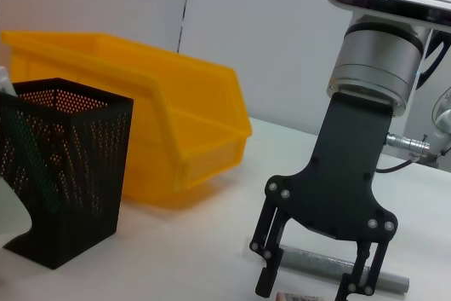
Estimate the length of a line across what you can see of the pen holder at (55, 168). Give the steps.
True size ≈ 13.9 cm
Edges: (38, 263), (61, 79)
Size in pixels = √((61 − 38)² + (263 − 79)²) = 185 px
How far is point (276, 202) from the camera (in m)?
0.317
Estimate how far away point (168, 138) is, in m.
0.434
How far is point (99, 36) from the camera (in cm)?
60.2
